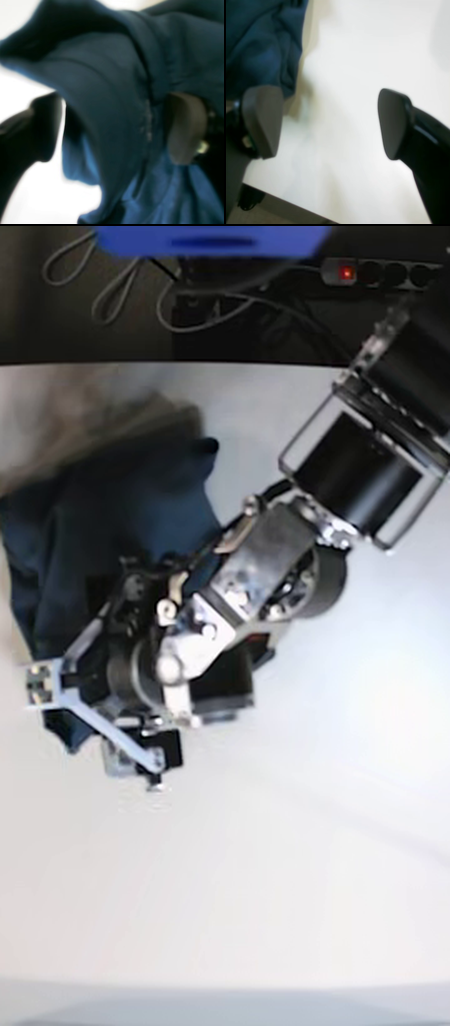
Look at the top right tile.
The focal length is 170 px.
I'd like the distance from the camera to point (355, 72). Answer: 20.3 cm
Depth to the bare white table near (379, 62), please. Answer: 20.4 cm
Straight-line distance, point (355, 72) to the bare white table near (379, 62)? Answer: 3.1 cm
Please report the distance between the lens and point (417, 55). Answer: 20.6 cm
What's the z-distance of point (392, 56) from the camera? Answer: 20.5 cm
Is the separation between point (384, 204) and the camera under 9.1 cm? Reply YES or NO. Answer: NO
